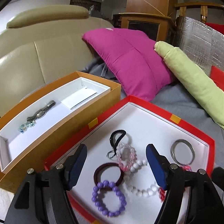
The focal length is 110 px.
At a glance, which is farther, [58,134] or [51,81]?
[51,81]

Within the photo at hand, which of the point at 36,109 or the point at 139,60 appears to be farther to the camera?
the point at 139,60

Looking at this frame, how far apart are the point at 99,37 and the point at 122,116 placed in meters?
0.32

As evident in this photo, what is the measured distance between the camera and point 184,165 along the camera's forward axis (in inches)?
5.98

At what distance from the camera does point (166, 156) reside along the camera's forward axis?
173 mm

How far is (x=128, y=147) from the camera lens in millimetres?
191

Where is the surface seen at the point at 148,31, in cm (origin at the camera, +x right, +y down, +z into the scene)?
(28.1, -64.8, 62.1)

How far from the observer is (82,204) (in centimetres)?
11.2

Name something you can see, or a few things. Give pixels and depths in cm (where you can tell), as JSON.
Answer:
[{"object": "silver foil panel", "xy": [219, 46]}, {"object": "wooden cabinet", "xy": [143, 22]}, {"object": "beige leather sofa", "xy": [21, 57]}, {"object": "light green bolster", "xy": [201, 89], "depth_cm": 27.7}, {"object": "magenta cushion", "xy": [131, 60], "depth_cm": 31.4}]

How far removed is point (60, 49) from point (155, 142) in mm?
458

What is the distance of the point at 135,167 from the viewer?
16.1cm

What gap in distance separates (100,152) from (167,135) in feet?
0.49

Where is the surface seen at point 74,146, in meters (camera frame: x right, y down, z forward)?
(-0.074, 0.066, 0.191)

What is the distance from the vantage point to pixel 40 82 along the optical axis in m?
0.29

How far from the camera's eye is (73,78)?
0.34m

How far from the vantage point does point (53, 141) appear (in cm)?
15.7

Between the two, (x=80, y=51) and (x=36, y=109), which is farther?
(x=80, y=51)

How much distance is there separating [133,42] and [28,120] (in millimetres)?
442
